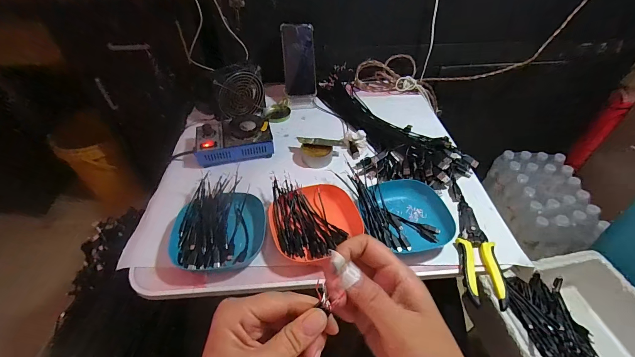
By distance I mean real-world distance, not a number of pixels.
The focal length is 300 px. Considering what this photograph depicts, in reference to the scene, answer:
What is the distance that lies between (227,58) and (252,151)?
313mm

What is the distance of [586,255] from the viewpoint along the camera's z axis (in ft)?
2.04

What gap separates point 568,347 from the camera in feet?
1.68

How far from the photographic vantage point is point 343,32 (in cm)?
78.3

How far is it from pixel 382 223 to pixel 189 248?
29.7 cm

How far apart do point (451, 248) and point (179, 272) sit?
0.41 meters

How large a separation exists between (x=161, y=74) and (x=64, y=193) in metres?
0.74

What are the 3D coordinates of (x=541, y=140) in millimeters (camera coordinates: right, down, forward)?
(769, -129, 1038)

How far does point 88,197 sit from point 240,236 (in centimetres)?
107.6

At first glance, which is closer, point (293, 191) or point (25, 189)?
point (293, 191)

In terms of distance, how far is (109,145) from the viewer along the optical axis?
1003mm

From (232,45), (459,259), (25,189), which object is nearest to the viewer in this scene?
(459,259)

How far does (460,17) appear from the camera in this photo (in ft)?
2.50

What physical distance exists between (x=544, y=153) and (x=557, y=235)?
12.82 inches

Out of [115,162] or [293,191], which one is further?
[115,162]

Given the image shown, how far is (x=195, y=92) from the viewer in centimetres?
79.1

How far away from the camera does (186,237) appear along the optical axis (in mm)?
462

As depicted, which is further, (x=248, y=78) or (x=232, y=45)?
(x=232, y=45)

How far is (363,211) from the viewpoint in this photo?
498 mm

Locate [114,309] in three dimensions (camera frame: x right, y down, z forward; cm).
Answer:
(-33.8, 21.8, 50.3)

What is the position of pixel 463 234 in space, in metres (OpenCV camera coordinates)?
(0.231, 0.088, 0.480)

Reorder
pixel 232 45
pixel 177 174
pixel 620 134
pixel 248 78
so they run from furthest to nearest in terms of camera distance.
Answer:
pixel 620 134
pixel 232 45
pixel 248 78
pixel 177 174

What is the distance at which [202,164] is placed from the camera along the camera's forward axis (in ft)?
1.92
